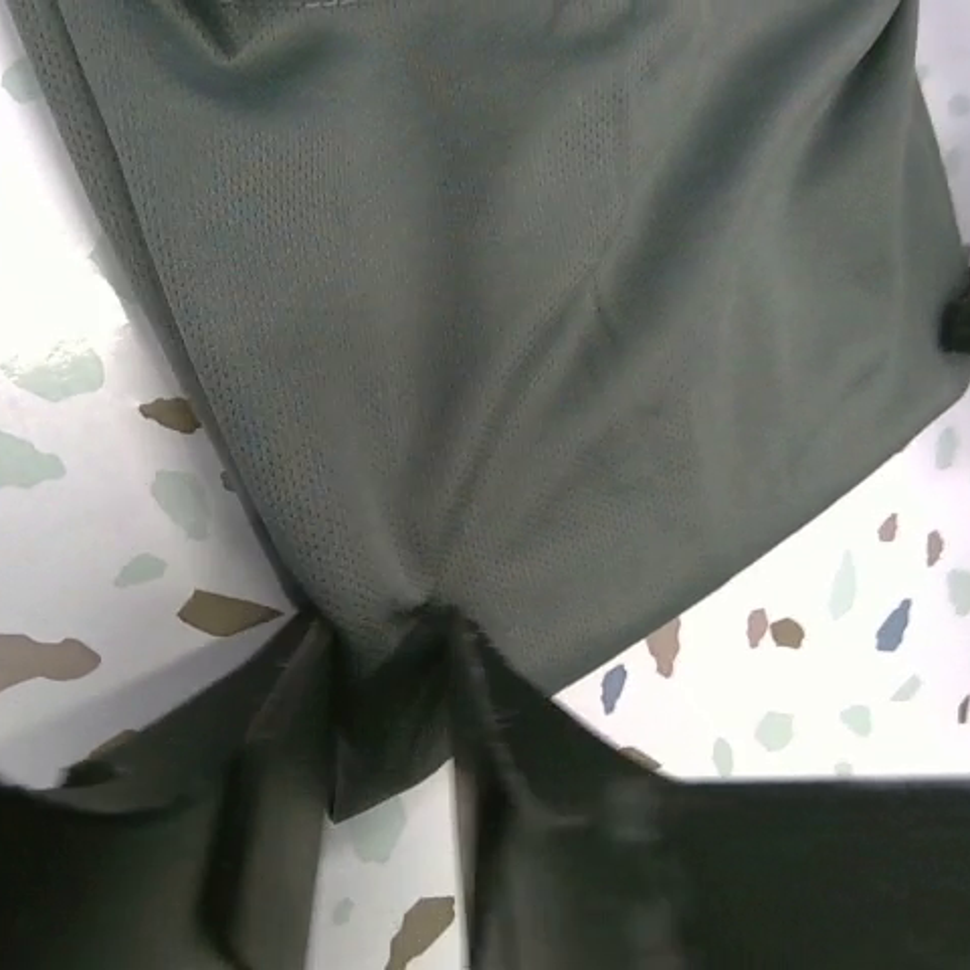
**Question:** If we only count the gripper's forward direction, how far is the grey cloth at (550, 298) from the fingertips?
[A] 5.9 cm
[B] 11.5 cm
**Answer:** [A]

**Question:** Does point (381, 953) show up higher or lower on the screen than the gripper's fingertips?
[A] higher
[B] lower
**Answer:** [B]

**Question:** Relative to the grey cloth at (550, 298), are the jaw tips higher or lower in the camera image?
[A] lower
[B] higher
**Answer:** [A]

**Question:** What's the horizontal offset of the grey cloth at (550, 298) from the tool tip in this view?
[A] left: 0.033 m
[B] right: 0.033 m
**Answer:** [B]

